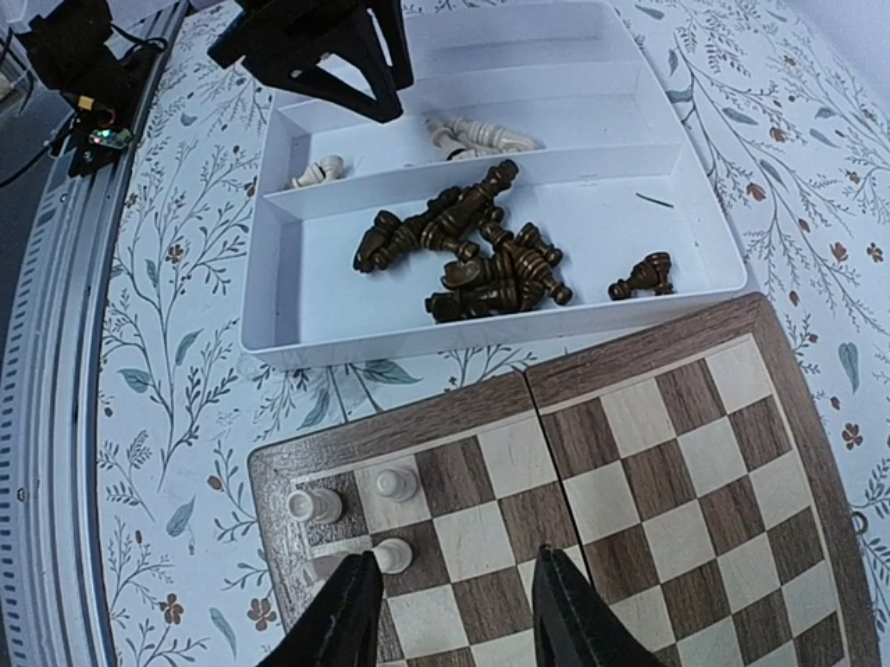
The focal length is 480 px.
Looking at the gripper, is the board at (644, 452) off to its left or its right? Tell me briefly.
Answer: Right, as far as I can tell.
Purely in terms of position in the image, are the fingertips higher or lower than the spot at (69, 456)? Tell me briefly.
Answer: The fingertips are lower in the image.
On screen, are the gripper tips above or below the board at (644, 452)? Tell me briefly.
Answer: In the picture, the gripper tips are below the board at (644, 452).
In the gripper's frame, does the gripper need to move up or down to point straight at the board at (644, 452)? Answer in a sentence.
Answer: In the gripper frame, the vertical direction toward the board at (644, 452) is down.
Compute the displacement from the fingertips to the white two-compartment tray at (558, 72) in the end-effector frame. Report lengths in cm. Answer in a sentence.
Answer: I'd say 7.7 cm to the right, 12.5 cm up and 27.6 cm forward.
